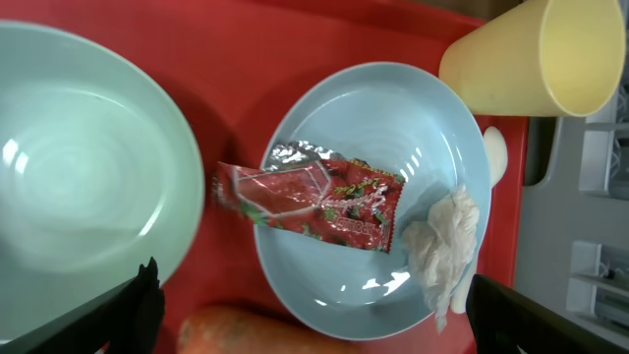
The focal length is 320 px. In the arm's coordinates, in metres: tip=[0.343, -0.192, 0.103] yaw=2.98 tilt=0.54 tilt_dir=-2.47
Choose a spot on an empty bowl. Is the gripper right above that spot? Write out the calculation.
Empty bowl: pixel (80, 168)
Spot straight below the gripper: (245, 220)
Gap right in the image: about -0.086 m
Gap up in the image: about 0.033 m
Image right, in the arm's axes = (cos(yaw), sin(yaw)) = (cos(2.98), sin(2.98)) = (-0.987, 0.161)
Image up, in the arm's axes = (-sin(yaw), cos(yaw)) = (-0.161, -0.987)
Move = gap right * image right + gap up * image up = -0.086 * (-0.987, 0.161) + 0.033 * (-0.161, -0.987) = (0.080, -0.046) m
Goal = tip + move = (0.343, -0.192) + (0.080, -0.046) = (0.423, -0.238) m
Length of the move = sqrt(0.080^2 + (-0.046)^2) = 0.092 m
Lined up (within 0.02 m)? 0.092 >= 0.02, so no
